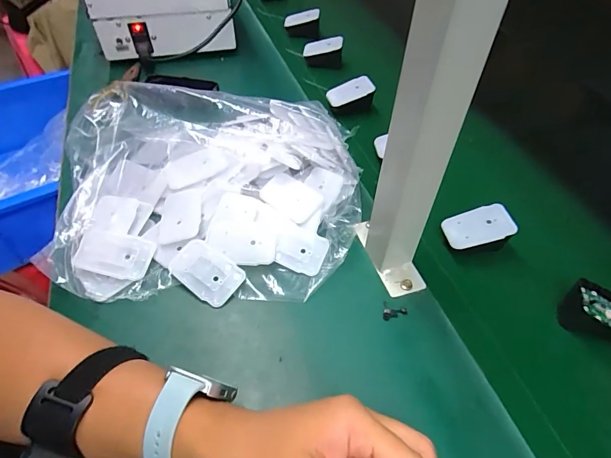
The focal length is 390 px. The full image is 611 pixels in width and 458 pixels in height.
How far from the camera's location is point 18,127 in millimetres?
900

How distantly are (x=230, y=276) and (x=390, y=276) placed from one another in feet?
0.520

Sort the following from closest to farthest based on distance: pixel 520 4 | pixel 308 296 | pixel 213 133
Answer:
1. pixel 308 296
2. pixel 213 133
3. pixel 520 4

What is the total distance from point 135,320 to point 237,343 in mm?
98

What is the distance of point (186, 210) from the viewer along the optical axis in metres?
0.436

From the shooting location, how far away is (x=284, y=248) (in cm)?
40.6

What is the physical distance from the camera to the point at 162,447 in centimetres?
24.1

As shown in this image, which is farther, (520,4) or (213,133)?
(520,4)

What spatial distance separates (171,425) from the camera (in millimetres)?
244

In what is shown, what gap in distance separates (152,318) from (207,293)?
5.2 cm

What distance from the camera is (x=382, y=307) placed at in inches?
14.66

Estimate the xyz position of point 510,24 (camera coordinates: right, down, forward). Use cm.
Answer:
(45.7, -45.4, 85.3)

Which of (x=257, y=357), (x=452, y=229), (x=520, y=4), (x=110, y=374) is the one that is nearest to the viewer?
(x=110, y=374)

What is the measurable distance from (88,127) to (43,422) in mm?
354

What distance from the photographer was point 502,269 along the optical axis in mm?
418

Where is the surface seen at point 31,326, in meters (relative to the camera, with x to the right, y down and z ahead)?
(-0.198, 0.071, 0.295)

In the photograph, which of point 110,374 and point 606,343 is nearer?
point 110,374

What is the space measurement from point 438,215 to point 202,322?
0.273m

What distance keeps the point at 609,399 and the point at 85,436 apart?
409 millimetres

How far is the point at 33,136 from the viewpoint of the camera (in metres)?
0.905

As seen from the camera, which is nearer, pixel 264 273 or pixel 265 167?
pixel 264 273

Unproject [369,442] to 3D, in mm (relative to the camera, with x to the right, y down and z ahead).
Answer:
(35, 117, 214)

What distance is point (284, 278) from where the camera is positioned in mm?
399
